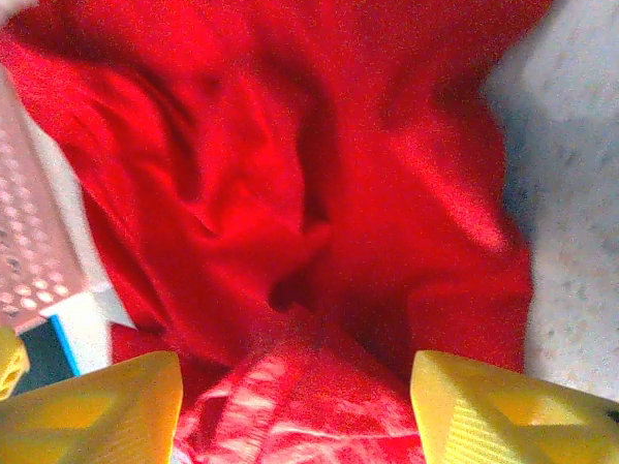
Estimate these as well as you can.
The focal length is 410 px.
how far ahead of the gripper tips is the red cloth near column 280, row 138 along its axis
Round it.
That'd be 2in.
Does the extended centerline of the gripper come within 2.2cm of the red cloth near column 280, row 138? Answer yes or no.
No
